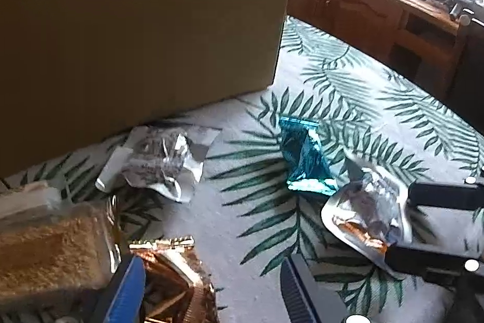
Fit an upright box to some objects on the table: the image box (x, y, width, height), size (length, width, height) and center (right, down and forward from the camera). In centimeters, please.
- silver foil pouch: [96, 124, 124, 79], [6.1, 6.0, 2.0], [-5.1, -0.1, 19.4] cm

